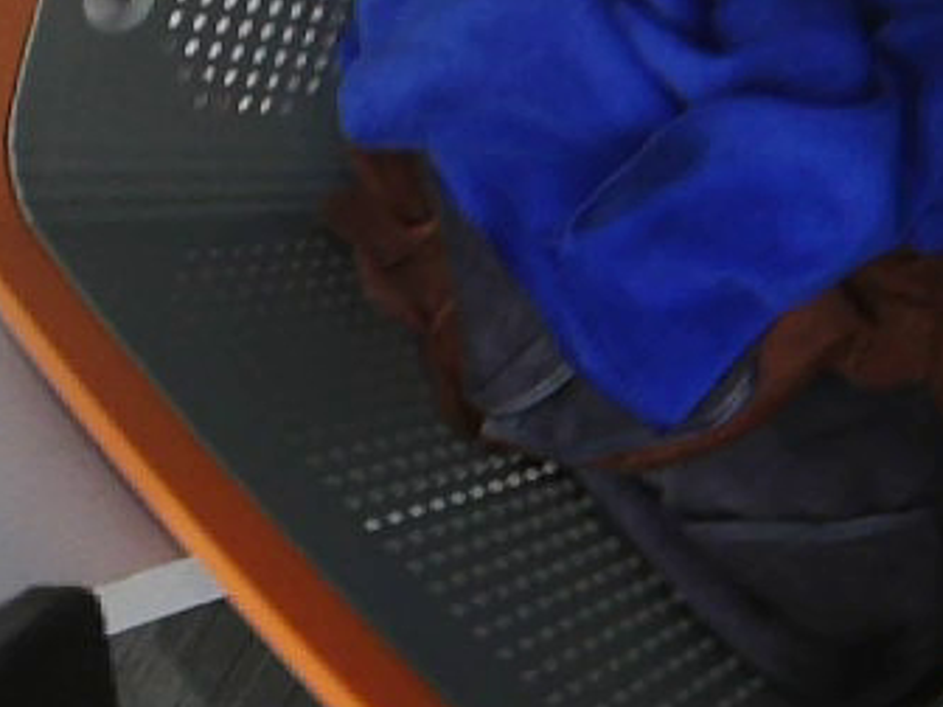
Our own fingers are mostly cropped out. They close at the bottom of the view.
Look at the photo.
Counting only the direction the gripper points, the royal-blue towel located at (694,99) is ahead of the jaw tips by 29.9 cm.
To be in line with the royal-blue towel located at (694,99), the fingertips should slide 1.4 cm to the right.
